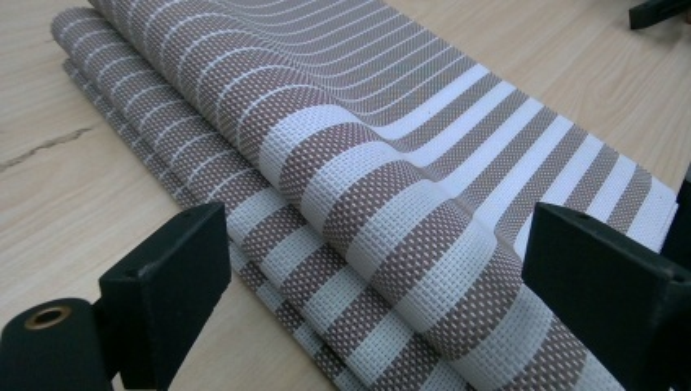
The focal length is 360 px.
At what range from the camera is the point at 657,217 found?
0.659 feet

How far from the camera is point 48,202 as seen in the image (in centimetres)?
16.1

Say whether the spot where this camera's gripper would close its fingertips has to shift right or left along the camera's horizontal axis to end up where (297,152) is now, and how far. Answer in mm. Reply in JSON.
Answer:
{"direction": "left", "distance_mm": 26}

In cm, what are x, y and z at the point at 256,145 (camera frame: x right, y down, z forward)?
(-3.3, -1.9, 13.2)

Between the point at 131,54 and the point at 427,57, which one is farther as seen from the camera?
the point at 427,57

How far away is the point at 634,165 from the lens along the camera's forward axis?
21.7 centimetres

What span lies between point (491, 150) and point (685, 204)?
12.4 cm

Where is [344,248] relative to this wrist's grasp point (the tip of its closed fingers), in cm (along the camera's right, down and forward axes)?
(-1.0, 1.0, 0.7)

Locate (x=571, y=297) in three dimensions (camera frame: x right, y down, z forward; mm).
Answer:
(51, 23, 79)

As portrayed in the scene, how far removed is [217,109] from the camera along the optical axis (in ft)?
0.47

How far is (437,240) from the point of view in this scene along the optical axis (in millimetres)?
112

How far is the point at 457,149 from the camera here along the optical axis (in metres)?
0.21

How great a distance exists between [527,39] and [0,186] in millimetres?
370

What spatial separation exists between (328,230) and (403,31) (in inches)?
8.61

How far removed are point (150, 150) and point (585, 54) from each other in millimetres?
348

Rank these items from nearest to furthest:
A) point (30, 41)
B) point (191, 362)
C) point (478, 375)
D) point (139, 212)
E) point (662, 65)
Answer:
point (478, 375)
point (191, 362)
point (139, 212)
point (30, 41)
point (662, 65)

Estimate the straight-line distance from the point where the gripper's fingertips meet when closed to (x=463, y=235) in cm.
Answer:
2.9

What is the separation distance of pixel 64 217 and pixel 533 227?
0.618 ft

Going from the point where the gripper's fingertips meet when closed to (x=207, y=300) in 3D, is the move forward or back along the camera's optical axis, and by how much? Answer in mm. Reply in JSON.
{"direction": "back", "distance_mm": 31}

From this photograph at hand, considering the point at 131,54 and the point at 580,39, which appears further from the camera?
the point at 580,39

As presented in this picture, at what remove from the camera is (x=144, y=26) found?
16.3 centimetres

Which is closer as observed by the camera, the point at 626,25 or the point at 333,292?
the point at 333,292

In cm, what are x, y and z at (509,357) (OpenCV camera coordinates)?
(4.2, 4.1, 8.9)

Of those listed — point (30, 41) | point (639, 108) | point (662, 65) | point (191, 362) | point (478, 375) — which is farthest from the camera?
point (662, 65)

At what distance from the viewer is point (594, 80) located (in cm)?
28.3

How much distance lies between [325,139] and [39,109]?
6.74 inches

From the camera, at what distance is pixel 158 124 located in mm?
164
